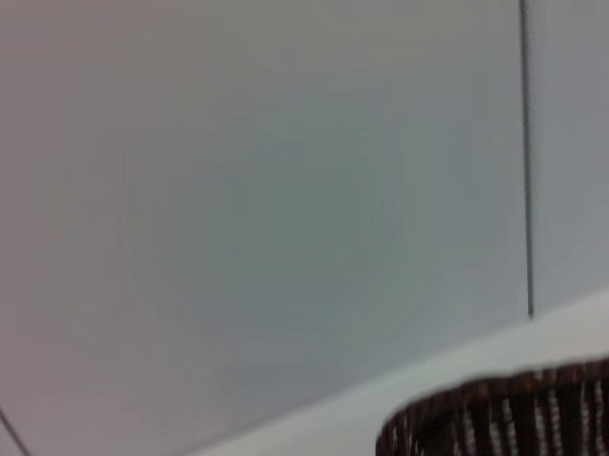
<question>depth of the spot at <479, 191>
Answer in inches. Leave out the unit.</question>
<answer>19.8</answer>
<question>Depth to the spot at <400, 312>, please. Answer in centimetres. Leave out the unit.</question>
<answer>54.2</answer>
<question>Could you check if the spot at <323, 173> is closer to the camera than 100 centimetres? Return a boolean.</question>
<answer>True</answer>
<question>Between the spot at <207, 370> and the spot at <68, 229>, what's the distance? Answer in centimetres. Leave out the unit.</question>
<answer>18.4</answer>
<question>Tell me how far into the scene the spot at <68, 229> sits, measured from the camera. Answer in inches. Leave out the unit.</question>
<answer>14.8</answer>
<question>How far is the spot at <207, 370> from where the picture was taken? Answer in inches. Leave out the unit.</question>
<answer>19.5</answer>
